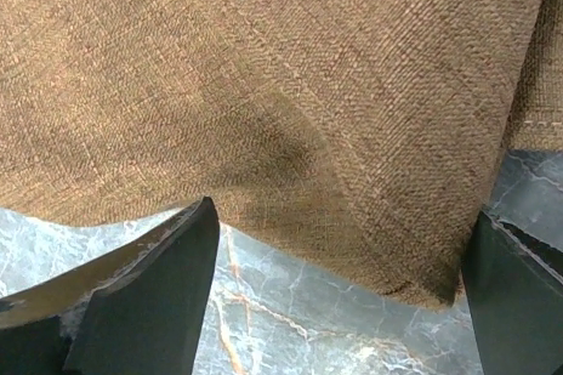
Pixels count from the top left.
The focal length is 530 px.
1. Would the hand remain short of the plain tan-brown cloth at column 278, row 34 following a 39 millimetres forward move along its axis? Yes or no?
No.
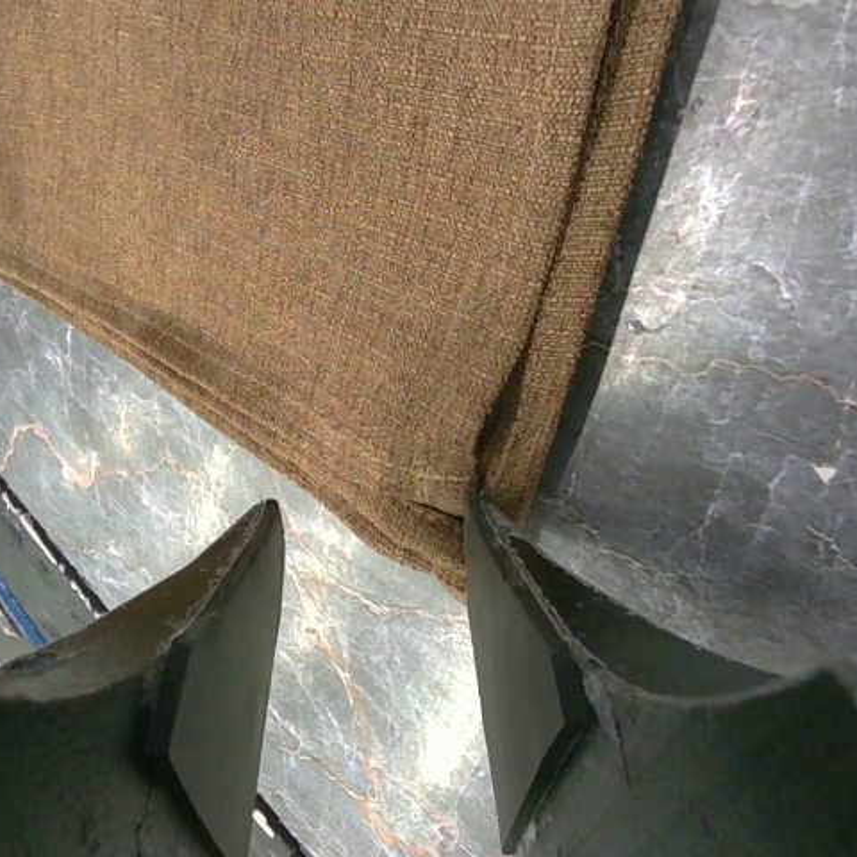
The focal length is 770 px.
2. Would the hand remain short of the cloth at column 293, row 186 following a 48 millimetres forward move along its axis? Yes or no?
Yes.
